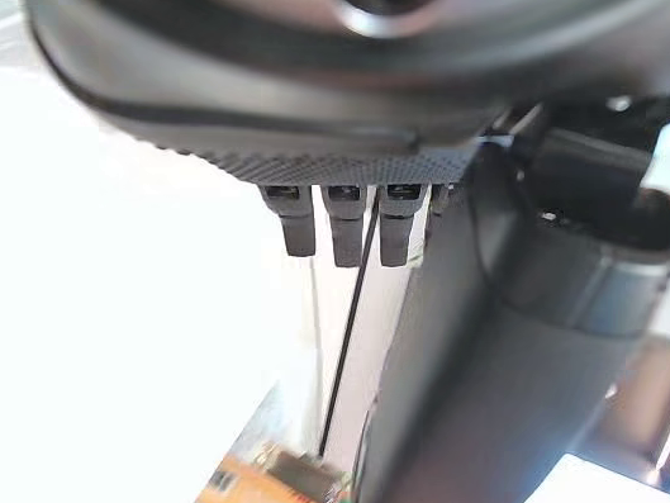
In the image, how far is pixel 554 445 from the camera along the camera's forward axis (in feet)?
0.188

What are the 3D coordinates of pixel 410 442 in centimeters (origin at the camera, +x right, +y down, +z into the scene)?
(1.4, 3.4, 6.6)

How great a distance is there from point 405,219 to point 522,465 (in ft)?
0.383

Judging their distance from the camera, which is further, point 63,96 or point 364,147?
point 63,96

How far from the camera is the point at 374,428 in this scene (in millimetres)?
80

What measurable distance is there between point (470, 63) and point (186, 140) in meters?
0.046

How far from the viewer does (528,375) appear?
5.3 centimetres

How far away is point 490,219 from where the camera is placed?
5.2cm

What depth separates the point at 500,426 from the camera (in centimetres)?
5.8

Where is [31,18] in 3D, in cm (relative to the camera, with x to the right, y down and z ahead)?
(-4.1, -3.1, 5.7)

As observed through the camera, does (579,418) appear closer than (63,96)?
Yes

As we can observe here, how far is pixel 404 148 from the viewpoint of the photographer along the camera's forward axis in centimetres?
6.6

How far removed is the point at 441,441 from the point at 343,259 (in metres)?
0.134

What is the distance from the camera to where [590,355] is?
4.9 cm

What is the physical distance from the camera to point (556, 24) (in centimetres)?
4.5

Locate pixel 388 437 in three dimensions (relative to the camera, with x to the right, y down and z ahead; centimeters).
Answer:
(1.0, 3.6, 7.1)

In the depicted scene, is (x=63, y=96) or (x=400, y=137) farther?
(x=63, y=96)

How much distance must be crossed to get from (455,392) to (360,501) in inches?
1.85

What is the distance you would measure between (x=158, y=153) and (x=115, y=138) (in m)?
0.032

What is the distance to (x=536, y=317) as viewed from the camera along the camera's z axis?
0.049 meters
